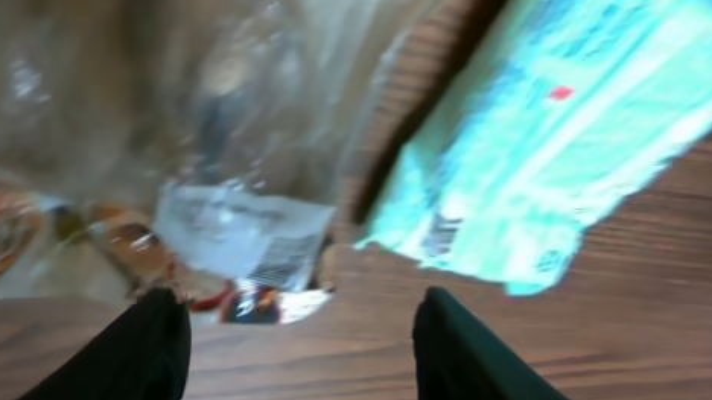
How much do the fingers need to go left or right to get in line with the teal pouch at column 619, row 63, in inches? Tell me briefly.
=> Estimate: 3.4 in to the right.
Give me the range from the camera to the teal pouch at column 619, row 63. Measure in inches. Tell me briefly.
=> About 5.0 in from the camera.
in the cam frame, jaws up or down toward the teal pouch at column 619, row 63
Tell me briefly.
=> Up, in the image.
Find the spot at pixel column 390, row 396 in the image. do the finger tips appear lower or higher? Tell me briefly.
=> The finger tips are higher in the image.
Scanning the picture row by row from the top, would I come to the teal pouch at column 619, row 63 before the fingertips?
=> Yes.
